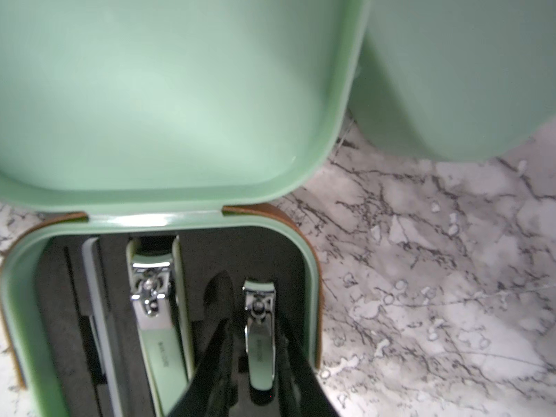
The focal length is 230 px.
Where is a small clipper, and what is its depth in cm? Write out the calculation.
Pixel: (259, 346)
Edges: (245, 335), (274, 335)
Apparent size = 274 − 245 = 29 px
Actual size ≈ 1.2 cm
Depth = focal length × actual size ÷ apparent size = 230 × 1.2 ÷ 29 = 9.5 cm
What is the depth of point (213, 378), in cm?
6.5
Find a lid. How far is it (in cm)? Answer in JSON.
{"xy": [146, 90], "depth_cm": 5.3}
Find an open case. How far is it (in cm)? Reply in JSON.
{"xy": [21, 288], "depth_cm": 8.0}
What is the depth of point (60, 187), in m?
0.065
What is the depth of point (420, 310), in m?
0.114
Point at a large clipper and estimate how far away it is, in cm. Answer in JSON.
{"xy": [158, 325], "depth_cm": 8.8}
